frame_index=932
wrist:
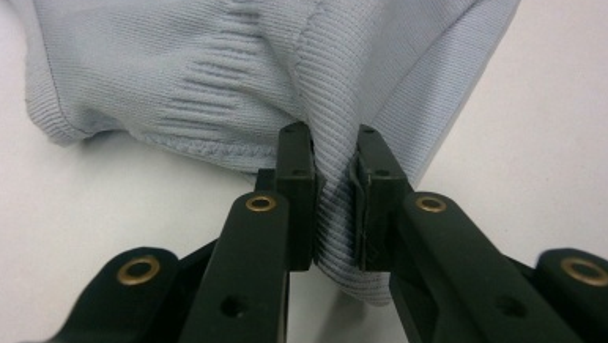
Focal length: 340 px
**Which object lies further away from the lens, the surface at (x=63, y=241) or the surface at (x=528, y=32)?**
surface at (x=528, y=32)

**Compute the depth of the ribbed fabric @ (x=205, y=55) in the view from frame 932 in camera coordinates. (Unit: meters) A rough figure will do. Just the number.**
0.10

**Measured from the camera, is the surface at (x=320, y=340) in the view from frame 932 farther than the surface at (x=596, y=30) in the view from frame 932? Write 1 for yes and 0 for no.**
0

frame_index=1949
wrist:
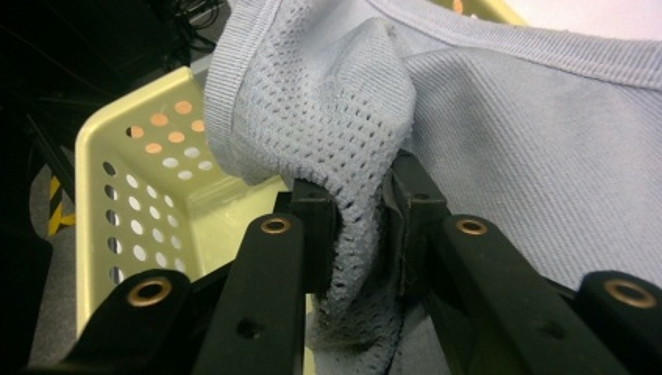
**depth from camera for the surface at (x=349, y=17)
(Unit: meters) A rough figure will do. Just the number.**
0.14

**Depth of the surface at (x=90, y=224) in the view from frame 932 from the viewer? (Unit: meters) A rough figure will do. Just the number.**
0.11

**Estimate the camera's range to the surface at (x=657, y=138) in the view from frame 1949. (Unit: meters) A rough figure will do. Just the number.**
0.10

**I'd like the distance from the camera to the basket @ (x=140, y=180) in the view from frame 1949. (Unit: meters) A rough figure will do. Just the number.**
0.20

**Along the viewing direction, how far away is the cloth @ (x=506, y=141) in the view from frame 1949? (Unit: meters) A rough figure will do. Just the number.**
0.10

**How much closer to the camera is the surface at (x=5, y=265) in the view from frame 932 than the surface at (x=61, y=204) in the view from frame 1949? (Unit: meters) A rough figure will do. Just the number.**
0.97

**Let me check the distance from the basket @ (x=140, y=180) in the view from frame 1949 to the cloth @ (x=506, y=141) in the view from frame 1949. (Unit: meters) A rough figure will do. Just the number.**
0.19

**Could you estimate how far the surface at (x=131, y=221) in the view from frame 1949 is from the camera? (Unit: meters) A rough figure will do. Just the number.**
0.17

